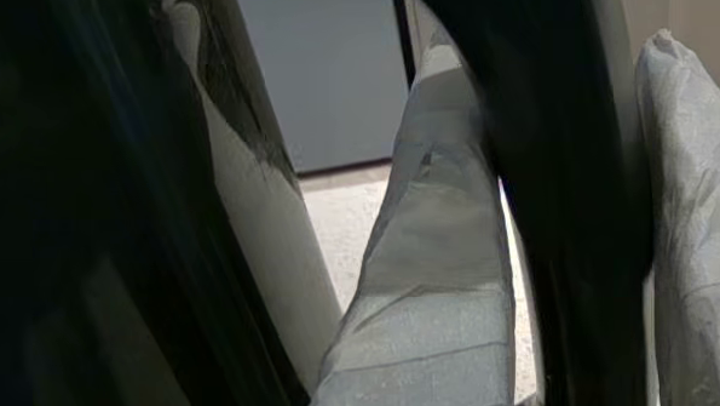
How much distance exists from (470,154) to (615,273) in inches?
1.06

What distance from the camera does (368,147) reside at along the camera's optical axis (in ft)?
5.64

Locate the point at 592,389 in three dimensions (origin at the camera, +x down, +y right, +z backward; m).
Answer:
(0.028, 0.035, -0.116)

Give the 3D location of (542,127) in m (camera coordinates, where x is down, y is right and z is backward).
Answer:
(-0.009, 0.023, -0.096)

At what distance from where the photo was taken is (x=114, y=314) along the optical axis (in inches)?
4.54

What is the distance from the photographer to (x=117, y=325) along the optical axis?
0.12 meters

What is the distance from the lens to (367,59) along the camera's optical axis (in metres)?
1.66

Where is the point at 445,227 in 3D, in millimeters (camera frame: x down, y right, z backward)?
(3, 10, -91)

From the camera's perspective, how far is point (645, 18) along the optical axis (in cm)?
171.4

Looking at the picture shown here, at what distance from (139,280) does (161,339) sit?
11mm

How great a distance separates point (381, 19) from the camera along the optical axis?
159.5cm

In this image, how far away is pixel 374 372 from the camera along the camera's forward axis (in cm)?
7.7

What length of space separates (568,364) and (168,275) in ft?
0.19

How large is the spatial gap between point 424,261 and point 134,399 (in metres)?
0.06

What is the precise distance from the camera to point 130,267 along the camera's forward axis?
0.366 feet

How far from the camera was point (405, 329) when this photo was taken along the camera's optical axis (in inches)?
3.18
